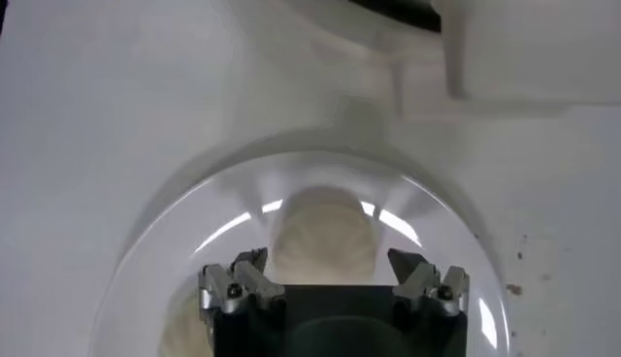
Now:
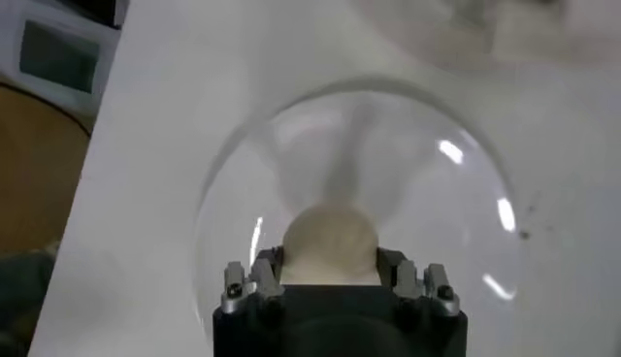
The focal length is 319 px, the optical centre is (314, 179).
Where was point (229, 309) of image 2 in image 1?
on the gripper
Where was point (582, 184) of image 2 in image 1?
[577, 217]
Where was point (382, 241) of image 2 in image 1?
hidden
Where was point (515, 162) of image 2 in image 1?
[490, 203]
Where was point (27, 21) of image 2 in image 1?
out of view
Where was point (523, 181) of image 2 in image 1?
[503, 224]
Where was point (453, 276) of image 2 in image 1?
hidden
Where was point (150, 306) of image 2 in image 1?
out of view
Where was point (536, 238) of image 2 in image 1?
[529, 290]
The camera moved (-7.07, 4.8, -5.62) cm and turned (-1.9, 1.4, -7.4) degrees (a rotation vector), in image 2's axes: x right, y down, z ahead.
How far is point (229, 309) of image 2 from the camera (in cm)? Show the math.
In image 1: it moves with the camera, so can't triangulate
Depth by eye ≈ 14.0 cm
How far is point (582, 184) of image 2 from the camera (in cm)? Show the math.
In image 1: (577, 217)
Lens distortion: small
With the camera's turn undone = (577, 217) rotated by (1.9, -1.4, 7.4) degrees = (557, 238)
Shift in y = 238 − 184 = 54 px
Pixels from centre = 238 − 179 = 59 px
Depth = (focal length × move down − pixels from centre × move ahead) / shift = (319 × 4.8 − 59 × (-5.62)) / 54 = (1531.2 − (-331.58)) / 54 = 1862.78 / 54 = 34.5 cm
